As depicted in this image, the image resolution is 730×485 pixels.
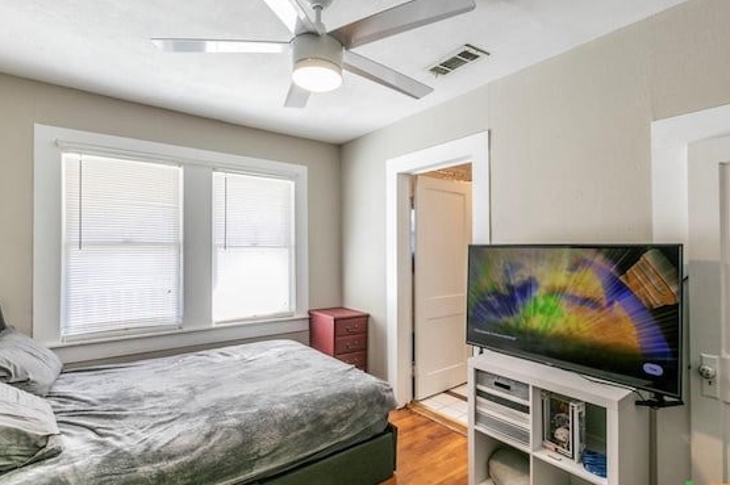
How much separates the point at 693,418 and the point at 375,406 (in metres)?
1.55

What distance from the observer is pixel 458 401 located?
3.47 meters

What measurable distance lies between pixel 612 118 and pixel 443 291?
82.5 inches

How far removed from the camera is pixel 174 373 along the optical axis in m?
2.51

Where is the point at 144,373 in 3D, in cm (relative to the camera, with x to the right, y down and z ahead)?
(-145, 87, 251)

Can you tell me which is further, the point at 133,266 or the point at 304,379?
the point at 133,266

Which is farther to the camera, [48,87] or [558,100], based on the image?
[48,87]

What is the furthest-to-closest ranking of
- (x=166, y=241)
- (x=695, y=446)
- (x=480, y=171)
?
(x=166, y=241) → (x=480, y=171) → (x=695, y=446)

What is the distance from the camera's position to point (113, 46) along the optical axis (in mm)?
2171

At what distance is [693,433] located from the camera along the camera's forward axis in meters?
1.69

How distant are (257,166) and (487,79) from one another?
2.18 metres

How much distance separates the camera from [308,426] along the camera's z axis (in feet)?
6.54

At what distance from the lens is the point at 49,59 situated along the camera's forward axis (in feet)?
7.69

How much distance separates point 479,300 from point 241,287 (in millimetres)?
2234

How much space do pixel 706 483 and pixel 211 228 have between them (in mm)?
3566

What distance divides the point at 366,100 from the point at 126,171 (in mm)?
1968

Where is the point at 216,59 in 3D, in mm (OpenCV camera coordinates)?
(-906, -1120, 2304)

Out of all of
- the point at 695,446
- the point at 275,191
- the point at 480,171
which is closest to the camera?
the point at 695,446

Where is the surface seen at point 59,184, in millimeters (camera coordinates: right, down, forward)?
(-2185, -417, 2732)

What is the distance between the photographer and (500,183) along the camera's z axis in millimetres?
2552

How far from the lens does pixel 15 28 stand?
201 centimetres

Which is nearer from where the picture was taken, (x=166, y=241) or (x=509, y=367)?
(x=509, y=367)

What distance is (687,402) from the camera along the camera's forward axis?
1.71m
